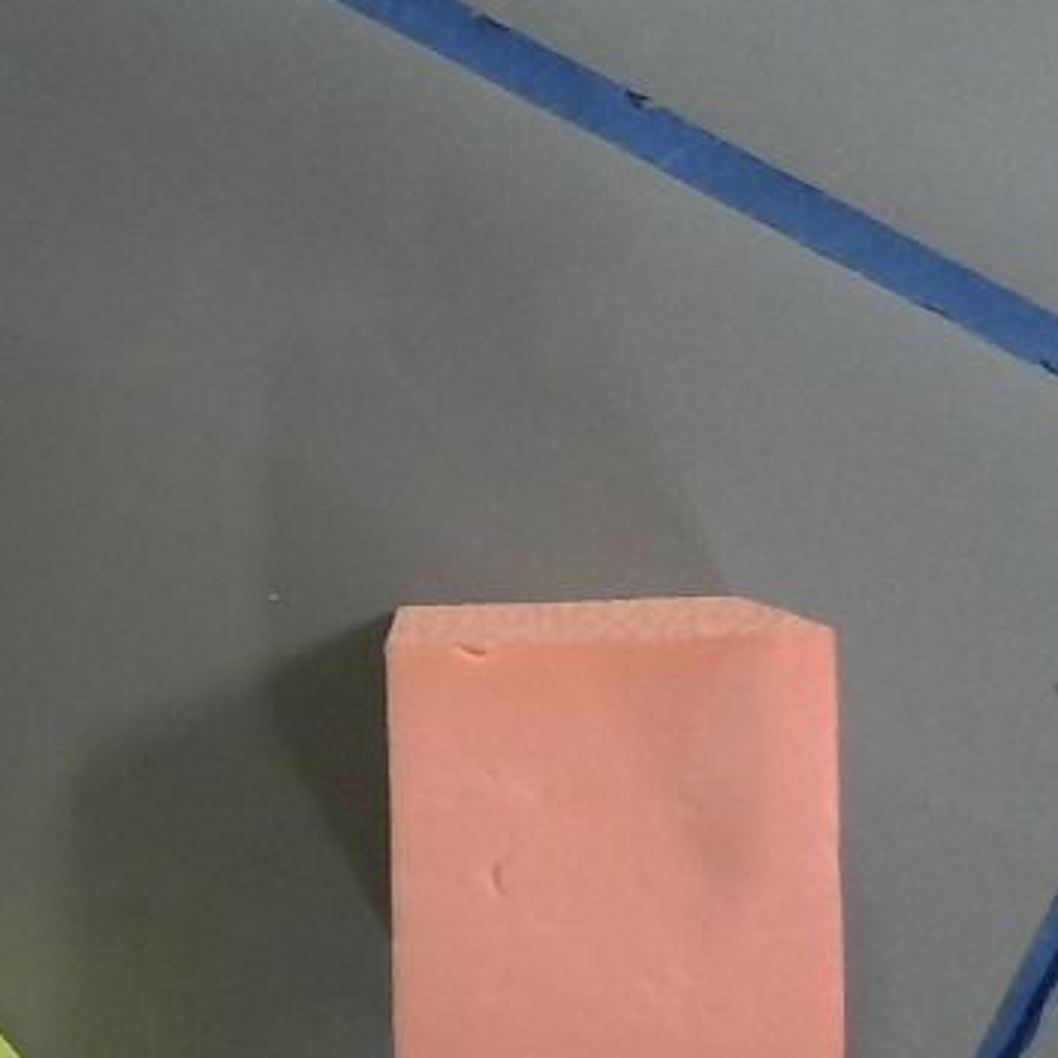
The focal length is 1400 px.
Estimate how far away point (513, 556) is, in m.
0.245
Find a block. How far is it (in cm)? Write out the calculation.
Location: (613, 770)
Opposite edges: (393, 857), (836, 847)
Size in pixels = sqrt((836 - 393)^2 + (857 - 847)^2) = 443 px
True size: about 5.8 cm
Depth = focal length * true size / size in pixels = 1400 * 5.8 / 443 = 18.3 cm
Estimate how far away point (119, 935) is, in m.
0.242
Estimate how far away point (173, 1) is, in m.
0.243
